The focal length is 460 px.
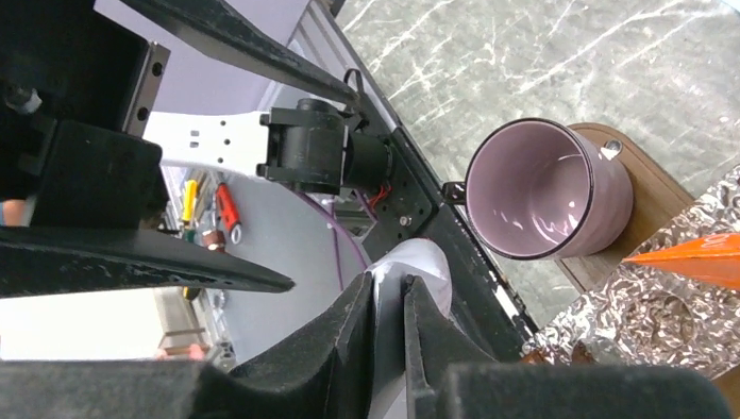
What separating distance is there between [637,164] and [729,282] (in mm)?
144

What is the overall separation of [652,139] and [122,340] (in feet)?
8.67

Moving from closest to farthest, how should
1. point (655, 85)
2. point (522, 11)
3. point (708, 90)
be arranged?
1. point (708, 90)
2. point (655, 85)
3. point (522, 11)

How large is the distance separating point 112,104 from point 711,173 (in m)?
0.35

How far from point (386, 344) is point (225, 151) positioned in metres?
0.35

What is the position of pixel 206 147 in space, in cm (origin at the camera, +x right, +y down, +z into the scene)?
(-15.0, -5.7, 44.0)

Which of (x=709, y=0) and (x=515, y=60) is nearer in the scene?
(x=709, y=0)

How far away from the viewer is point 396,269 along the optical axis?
0.14 meters

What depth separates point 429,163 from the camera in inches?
19.72

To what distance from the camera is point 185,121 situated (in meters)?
0.44

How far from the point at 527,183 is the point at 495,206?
41mm

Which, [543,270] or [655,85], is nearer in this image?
[655,85]

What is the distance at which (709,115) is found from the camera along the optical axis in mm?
301

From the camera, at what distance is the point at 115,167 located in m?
0.19

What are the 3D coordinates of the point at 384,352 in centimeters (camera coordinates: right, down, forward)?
(0.4, 3.9, 12.5)

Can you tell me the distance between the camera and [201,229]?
0.92 m

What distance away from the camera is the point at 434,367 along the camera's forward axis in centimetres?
7.4

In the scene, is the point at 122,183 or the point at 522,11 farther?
the point at 522,11

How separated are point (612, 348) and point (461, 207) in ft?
0.71

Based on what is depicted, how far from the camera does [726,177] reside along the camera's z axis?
22.4cm

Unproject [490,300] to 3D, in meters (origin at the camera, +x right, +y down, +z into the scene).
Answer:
(0.113, 0.085, 0.422)

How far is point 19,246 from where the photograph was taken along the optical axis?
144 millimetres

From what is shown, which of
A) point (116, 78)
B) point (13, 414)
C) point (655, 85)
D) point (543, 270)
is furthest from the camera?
point (543, 270)
